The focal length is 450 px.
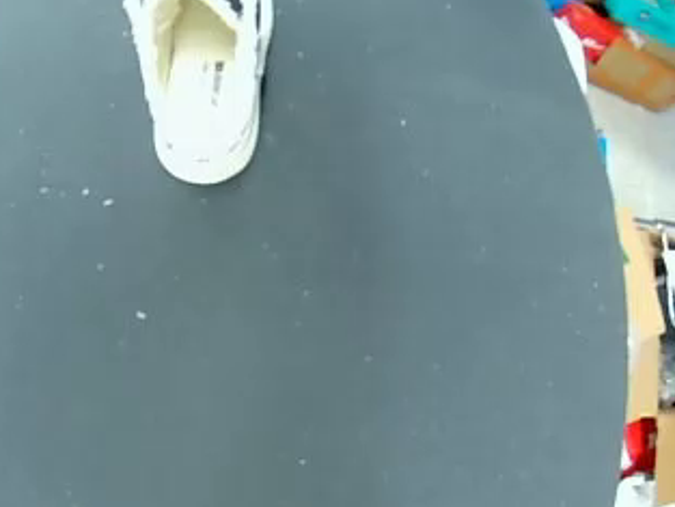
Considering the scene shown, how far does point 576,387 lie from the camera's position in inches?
14.34

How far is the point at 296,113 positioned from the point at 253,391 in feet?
0.75

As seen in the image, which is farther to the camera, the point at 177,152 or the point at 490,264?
the point at 490,264

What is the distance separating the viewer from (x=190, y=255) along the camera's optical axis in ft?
1.06

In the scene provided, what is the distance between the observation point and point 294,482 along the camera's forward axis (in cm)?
29.8

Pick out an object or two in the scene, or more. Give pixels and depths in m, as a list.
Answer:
- shoe (203, 50): 0.345 m

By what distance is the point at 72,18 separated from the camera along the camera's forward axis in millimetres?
366

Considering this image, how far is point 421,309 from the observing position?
1.140 feet

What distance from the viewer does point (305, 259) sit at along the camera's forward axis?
33.8cm

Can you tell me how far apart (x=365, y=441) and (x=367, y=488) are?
3.7 centimetres

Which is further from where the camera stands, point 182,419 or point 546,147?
point 546,147

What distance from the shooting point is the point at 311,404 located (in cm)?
31.4

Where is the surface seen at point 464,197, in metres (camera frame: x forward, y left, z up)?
(0.380, -0.110, 0.051)

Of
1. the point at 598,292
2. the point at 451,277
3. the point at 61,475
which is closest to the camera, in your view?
the point at 61,475

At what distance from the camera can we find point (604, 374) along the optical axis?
37.5 centimetres

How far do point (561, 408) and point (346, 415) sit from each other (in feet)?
0.67

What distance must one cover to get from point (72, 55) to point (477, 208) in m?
0.39

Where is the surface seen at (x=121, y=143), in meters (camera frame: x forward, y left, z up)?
(0.337, 0.170, 0.099)
